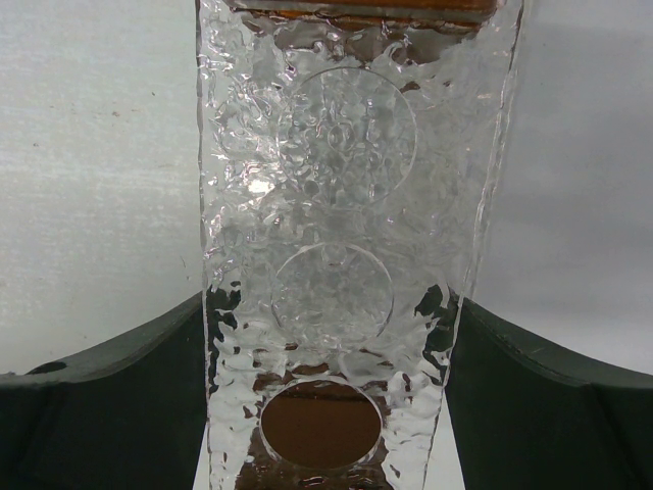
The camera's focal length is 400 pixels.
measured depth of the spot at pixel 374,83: 3.8 inches
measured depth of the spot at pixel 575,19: 6.0 inches
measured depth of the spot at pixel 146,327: 4.0 inches
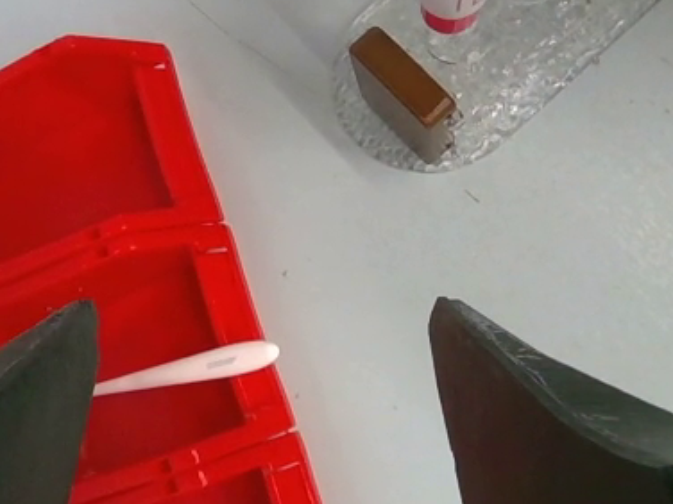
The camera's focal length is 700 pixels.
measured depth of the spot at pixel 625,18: 16.1 inches
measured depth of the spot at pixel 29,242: 17.3 inches
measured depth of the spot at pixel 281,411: 14.7 inches
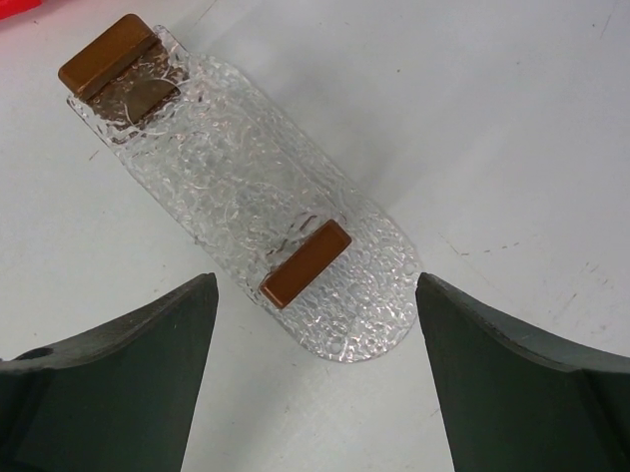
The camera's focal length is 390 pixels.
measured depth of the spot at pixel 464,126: 12.7 inches
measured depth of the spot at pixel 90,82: 8.9 inches
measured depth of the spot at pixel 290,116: 12.4 inches
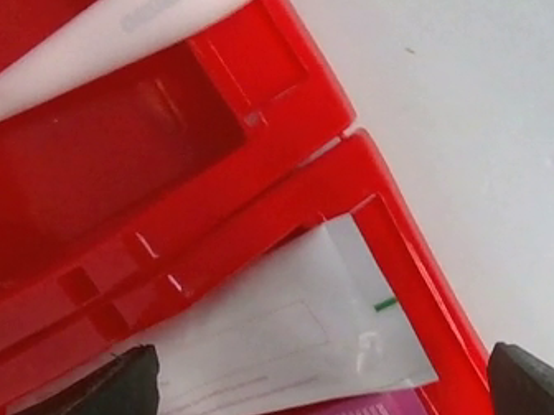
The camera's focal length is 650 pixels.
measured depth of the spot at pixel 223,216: 5.4 inches
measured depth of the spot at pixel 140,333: 5.2 inches
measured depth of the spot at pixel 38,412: 4.2 inches
